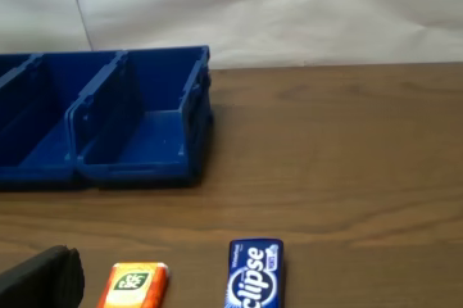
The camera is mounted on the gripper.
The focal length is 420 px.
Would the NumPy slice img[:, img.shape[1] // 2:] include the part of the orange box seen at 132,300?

No.

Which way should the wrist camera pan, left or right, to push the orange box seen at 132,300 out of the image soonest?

Right.

